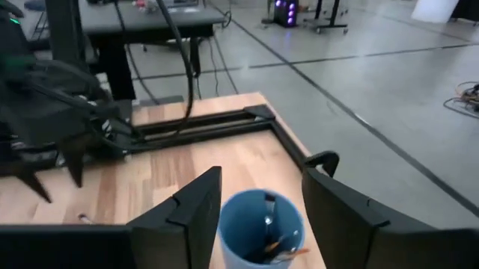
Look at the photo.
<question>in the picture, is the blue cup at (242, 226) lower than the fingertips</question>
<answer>Yes.</answer>
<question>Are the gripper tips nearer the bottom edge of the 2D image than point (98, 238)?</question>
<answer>No.</answer>
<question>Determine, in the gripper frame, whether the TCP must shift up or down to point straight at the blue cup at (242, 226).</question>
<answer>Move the gripper down.</answer>
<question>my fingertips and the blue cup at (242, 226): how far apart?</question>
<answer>193 millimeters in a straight line.</answer>
